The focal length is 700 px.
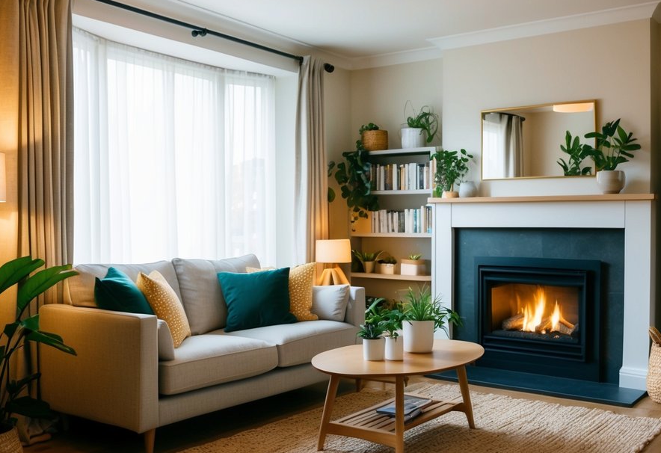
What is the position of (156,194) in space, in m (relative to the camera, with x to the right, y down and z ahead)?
(-1.21, -0.22, 4.83)

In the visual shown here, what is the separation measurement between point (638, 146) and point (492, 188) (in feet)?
3.45

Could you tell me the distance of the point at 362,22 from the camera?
4958 millimetres

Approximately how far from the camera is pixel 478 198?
5174 mm

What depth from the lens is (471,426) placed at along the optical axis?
11.9ft

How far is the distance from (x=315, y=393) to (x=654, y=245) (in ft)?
8.01

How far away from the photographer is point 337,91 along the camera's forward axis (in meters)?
6.13

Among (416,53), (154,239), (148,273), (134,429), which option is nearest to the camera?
(134,429)

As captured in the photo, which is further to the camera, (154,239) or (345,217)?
(345,217)

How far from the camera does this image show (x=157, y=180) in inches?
191

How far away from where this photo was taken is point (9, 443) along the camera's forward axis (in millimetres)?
2679

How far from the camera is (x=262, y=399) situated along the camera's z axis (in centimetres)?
435

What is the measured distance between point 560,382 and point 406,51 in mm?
2917

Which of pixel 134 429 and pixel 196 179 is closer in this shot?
pixel 134 429

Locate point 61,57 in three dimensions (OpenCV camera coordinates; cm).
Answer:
(-147, -92, 378)

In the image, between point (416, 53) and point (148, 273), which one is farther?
point (416, 53)

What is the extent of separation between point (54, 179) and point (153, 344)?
1.18 meters

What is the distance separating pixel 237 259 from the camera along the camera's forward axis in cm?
473

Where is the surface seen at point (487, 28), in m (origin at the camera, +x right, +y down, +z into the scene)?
(1.15, -1.45, 5.16)

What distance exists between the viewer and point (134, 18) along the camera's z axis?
14.1 ft

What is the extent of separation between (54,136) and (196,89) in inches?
64.1

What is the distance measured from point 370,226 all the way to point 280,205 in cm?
82

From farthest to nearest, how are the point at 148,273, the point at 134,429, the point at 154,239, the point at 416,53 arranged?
1. the point at 416,53
2. the point at 154,239
3. the point at 148,273
4. the point at 134,429
